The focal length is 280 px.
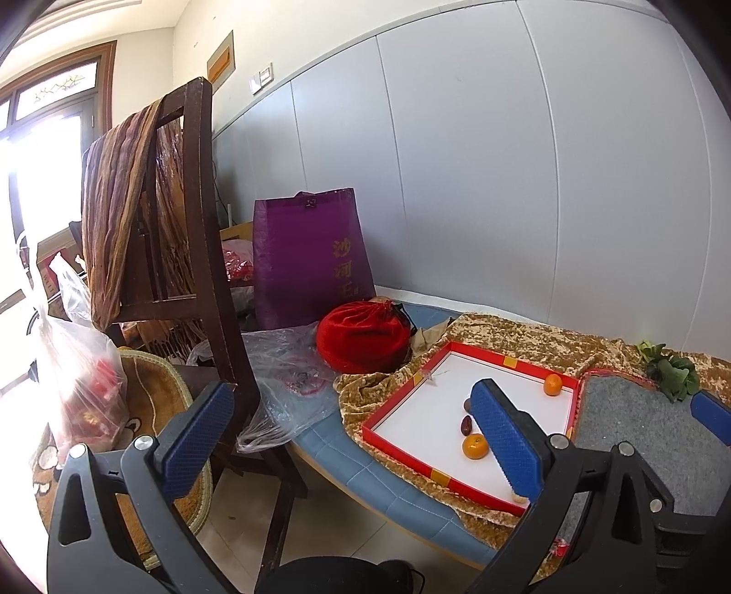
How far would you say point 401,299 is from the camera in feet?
2.422

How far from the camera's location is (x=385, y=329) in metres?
0.482

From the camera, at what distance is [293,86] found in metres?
0.765

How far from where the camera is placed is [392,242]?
0.769 metres

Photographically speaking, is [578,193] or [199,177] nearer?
[199,177]

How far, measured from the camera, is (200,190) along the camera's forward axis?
327 mm

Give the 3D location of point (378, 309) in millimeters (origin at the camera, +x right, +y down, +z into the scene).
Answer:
(49, 18, 504)

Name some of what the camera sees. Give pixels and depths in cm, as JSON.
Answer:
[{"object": "orange", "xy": [475, 447], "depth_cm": 28.7}, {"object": "wooden chair", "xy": [201, 229], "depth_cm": 33.8}, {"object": "tray", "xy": [526, 366], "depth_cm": 41.1}]

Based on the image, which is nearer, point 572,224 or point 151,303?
point 151,303

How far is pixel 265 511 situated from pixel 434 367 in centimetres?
58.7

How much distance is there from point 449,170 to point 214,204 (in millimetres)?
501

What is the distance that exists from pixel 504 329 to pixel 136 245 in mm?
723

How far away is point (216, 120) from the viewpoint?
3.975 ft

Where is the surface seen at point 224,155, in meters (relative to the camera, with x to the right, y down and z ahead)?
(-0.681, -0.774, 1.258)

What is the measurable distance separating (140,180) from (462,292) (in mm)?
736

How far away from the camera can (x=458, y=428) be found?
0.345 m

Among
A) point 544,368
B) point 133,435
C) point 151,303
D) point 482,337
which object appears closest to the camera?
point 133,435

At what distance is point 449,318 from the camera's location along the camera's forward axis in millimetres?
572
